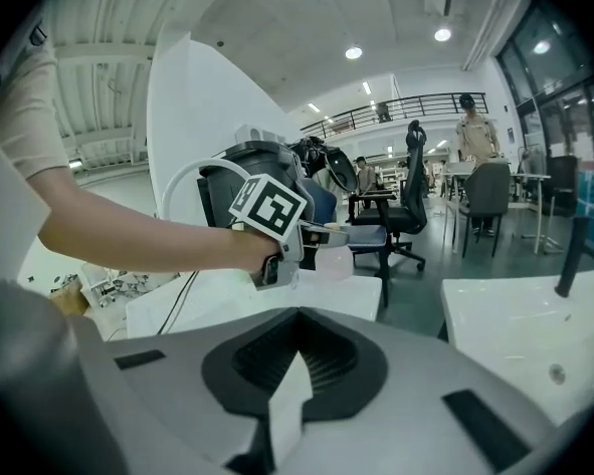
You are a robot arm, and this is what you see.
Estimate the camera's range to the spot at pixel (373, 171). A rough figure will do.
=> 239 cm
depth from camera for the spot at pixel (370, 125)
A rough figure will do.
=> 386 cm
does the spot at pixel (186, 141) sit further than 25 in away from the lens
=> yes
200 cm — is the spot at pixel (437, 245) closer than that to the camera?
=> yes
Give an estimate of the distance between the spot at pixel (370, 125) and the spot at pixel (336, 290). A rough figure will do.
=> 560 cm
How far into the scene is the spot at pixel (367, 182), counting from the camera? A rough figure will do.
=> 245 cm
